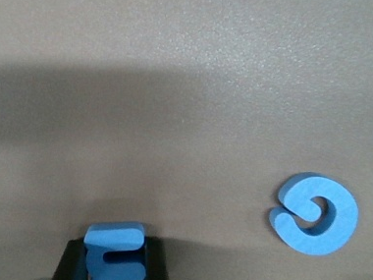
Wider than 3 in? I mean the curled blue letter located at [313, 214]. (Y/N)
N

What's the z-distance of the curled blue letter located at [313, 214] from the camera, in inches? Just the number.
5.8

